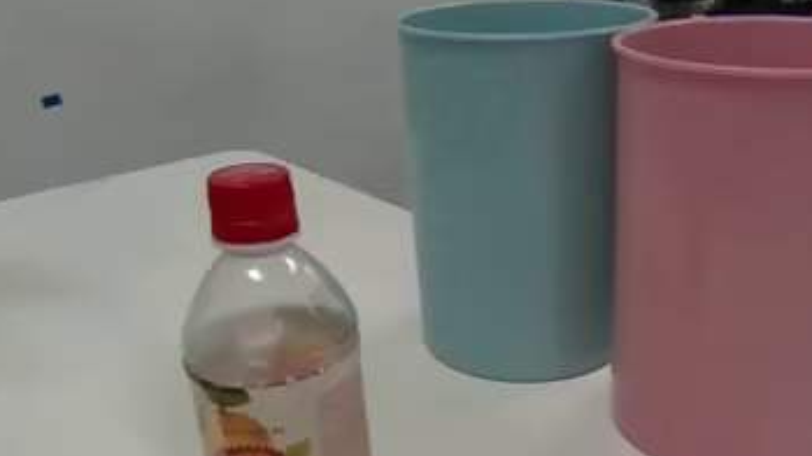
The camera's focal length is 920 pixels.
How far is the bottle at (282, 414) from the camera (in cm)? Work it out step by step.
Physical size ≈ 6.4 cm
Endpoints: (198, 423), (365, 406)
Apparent size = √((365 - 198)² + (423 - 406)²) = 168 px
Depth = focal length · physical size / apparent size = 920 · 6.4 / 168 = 35.0 cm
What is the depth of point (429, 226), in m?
0.592
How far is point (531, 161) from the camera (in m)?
0.533
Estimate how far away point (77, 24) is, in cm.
146.3
